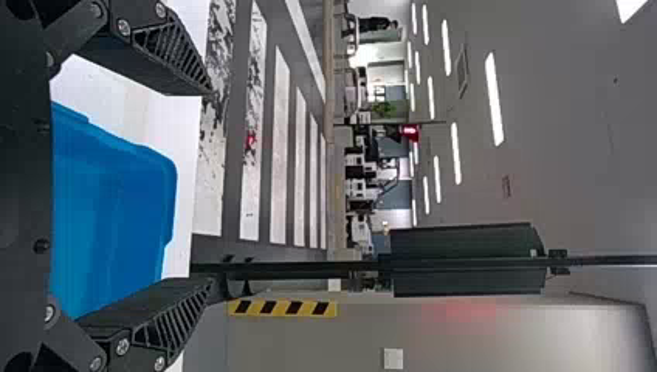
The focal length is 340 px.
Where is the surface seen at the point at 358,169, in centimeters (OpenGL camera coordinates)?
(72.9, 43.3, -986.4)

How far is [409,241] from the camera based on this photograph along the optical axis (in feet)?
5.55

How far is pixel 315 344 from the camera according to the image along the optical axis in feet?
7.45

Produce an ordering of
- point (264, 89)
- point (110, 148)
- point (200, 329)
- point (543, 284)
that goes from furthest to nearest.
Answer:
point (264, 89) → point (200, 329) → point (543, 284) → point (110, 148)

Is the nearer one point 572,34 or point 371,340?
point 371,340

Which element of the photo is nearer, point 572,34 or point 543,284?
point 543,284

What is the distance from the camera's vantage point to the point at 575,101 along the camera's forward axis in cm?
267.7

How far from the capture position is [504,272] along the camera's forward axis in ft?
5.19

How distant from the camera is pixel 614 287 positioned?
2.32m

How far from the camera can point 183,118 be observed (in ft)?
2.18

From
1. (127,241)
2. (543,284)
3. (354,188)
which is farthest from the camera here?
(354,188)

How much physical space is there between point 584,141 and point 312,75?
4277 mm

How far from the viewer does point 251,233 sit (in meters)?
2.94

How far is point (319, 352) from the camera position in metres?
2.25

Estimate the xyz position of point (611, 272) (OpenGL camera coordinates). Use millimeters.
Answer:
(1944, -614, -2337)

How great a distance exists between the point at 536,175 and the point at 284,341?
2896 millimetres

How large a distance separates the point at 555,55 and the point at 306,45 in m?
3.61

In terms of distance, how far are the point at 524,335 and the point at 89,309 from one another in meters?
2.41

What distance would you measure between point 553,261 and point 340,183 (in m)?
6.36

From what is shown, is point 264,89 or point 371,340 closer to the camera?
point 371,340

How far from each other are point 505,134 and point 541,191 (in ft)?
3.73

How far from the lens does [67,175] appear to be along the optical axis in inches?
16.24

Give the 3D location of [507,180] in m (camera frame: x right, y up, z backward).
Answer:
(2.202, 0.050, -4.249)
